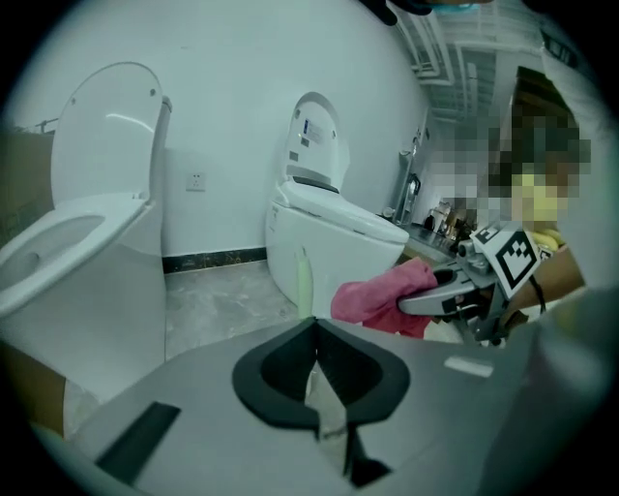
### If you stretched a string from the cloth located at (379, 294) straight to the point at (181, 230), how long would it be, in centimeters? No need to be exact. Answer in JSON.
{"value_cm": 80}

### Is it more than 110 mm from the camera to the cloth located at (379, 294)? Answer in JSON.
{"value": true}

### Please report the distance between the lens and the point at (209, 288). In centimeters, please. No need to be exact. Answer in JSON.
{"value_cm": 59}

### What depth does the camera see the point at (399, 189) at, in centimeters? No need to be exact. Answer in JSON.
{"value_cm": 166}

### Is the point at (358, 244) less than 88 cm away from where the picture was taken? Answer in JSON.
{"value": true}

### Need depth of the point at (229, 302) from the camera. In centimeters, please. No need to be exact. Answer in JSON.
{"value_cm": 56}

